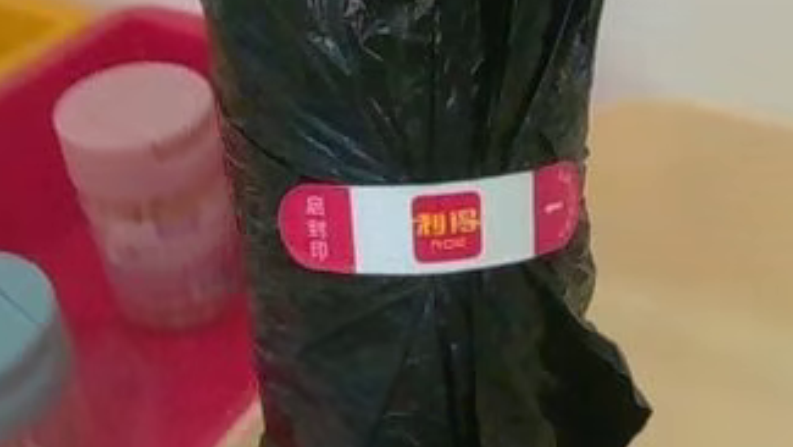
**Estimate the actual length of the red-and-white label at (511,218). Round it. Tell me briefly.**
The longest visible dimension of the red-and-white label at (511,218) is 0.03 m.

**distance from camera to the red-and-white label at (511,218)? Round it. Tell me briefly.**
The red-and-white label at (511,218) sits 0.10 m from the camera.

